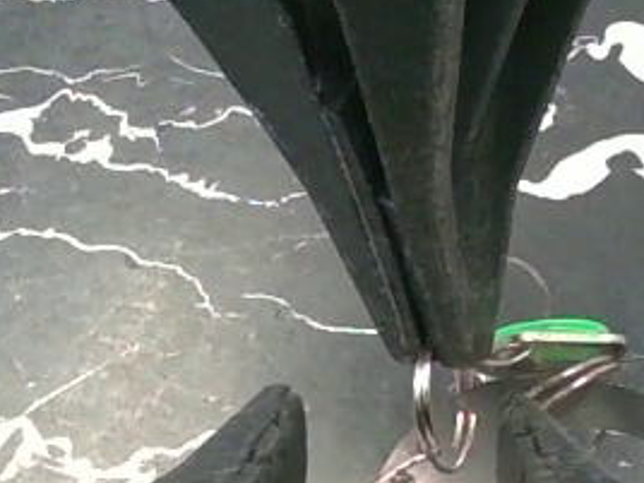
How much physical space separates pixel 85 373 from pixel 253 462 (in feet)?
0.565

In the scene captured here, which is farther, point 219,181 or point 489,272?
point 219,181

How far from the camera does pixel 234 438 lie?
0.120 meters

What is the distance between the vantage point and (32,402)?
27.2 cm

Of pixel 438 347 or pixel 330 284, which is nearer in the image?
pixel 438 347

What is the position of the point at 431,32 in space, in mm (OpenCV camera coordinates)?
(12, -22, 112)

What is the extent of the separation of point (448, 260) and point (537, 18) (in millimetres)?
39

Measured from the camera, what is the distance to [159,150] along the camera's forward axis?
0.307m

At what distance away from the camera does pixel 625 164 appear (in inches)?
10.84

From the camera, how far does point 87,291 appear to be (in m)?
0.286

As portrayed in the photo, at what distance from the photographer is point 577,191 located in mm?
274

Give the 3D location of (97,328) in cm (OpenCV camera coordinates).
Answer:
(-5.8, 2.3, 27.9)

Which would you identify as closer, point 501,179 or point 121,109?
point 501,179

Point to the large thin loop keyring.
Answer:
(424, 419)

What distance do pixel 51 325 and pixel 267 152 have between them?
0.076 m

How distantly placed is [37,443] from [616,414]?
143 millimetres

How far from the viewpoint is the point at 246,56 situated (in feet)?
0.412

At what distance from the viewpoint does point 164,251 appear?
0.946 ft
